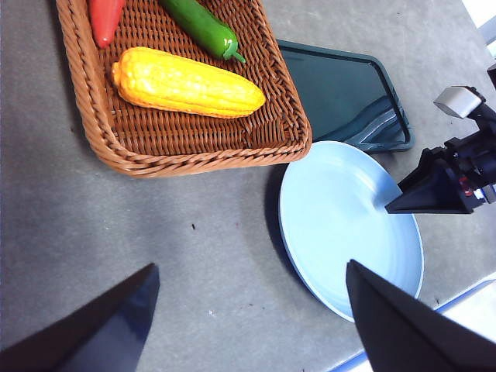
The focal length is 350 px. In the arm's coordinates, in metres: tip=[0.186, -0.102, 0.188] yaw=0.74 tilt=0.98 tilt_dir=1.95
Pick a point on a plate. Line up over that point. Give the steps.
Plate: at (310, 232)
Where the gripper would land: (143, 335)
Offset right in the picture ≈ 0.154 m
Offset up in the picture ≈ 0.108 m
Picture right, in the arm's axes = (cos(yaw), sin(yaw)) = (cos(0.74), sin(0.74)) = (0.738, 0.674)
Picture up, in the arm's axes = (-sin(yaw), cos(yaw)) = (-0.674, 0.738)
Move = offset right · picture right + offset up · picture up = 0.154 · (0.738, 0.674) + 0.108 · (-0.674, 0.738) = (0.041, 0.183) m
Target = tip + move = (0.186, -0.102) + (0.041, 0.183) = (0.227, 0.081) m
Distance to move = √(0.041² + 0.183²) = 0.188 m
Lined up already (within 0.02 m)? 0.188 ≥ 0.02, so no
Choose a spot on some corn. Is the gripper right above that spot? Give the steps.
Corn: at (188, 81)
Where the gripper would land: (143, 335)
Offset right in the picture ≈ -0.009 m, after correcting for the viewing angle (in raw pixels, the point is right of the landing spot)
Offset up in the picture ≈ 0.188 m
Picture right, in the arm's axes = (cos(yaw), sin(yaw)) = (cos(0.74), sin(0.74)) = (0.738, 0.674)
Picture up, in the arm's axes = (-sin(yaw), cos(yaw)) = (-0.674, 0.738)
Move = offset right · picture right + offset up · picture up = -0.009 · (0.738, 0.674) + 0.188 · (-0.674, 0.738) = (-0.133, 0.133) m
Target = tip + move = (0.186, -0.102) + (-0.133, 0.133) = (0.053, 0.031) m
Distance to move = √((-0.133)² + 0.133²) = 0.188 m
Lined up (within 0.02 m)? 0.188 ≥ 0.02, so no
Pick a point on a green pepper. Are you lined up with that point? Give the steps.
Green pepper: at (200, 25)
Where the gripper would land: (143, 335)
Offset right in the picture ≈ -0.001 m
Offset up in the picture ≈ 0.279 m
Picture right, in the arm's axes = (cos(yaw), sin(yaw)) = (cos(0.74), sin(0.74)) = (0.738, 0.674)
Picture up, in the arm's axes = (-sin(yaw), cos(yaw)) = (-0.674, 0.738)
Move = offset right · picture right + offset up · picture up = -0.001 · (0.738, 0.674) + 0.279 · (-0.674, 0.738) = (-0.189, 0.205) m
Target = tip + move = (0.186, -0.102) + (-0.189, 0.205) = (-0.003, 0.103) m
Distance to move = √((-0.189)² + 0.205²) = 0.279 m
Lined up (within 0.02 m)? 0.279 ≥ 0.02, so no
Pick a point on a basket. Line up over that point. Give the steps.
Basket: at (115, 152)
Where the gripper would land: (143, 335)
Offset right in the picture ≈ -0.051 m
Offset up in the picture ≈ 0.099 m
Picture right, in the arm's axes = (cos(yaw), sin(yaw)) = (cos(0.74), sin(0.74)) = (0.738, 0.674)
Picture up, in the arm's axes = (-sin(yaw), cos(yaw)) = (-0.674, 0.738)
Move = offset right · picture right + offset up · picture up = -0.051 · (0.738, 0.674) + 0.099 · (-0.674, 0.738) = (-0.104, 0.039) m
Target = tip + move = (0.186, -0.102) + (-0.104, 0.039) = (0.082, -0.063) m
Distance to move = √((-0.104)² + 0.039²) = 0.111 m
Lined up already (within 0.02 m)? 0.111 ≥ 0.02, so no
